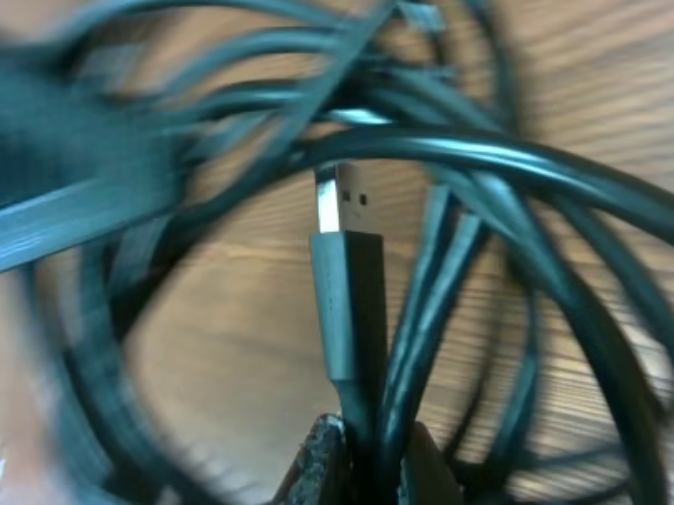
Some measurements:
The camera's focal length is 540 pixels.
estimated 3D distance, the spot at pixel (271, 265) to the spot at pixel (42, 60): 31 cm.
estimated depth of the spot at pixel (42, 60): 9 cm.
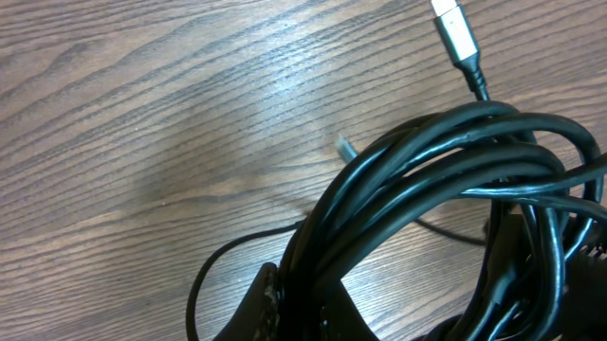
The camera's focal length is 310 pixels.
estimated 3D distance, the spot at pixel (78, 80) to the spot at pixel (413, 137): 23 cm.
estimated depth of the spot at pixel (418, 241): 28 cm.
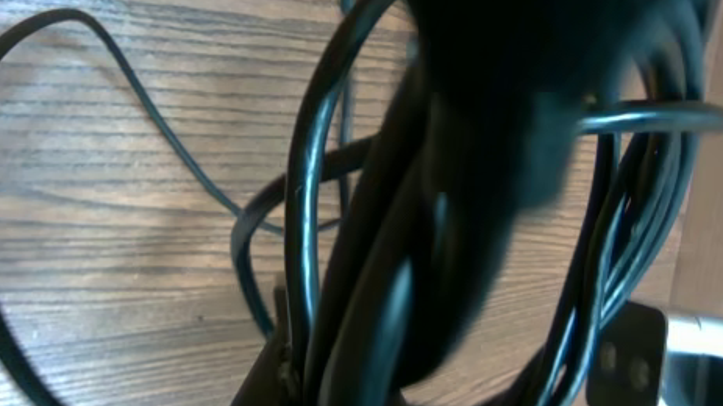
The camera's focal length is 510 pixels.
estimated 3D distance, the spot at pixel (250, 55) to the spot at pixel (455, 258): 23 cm.
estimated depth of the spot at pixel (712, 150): 75 cm.
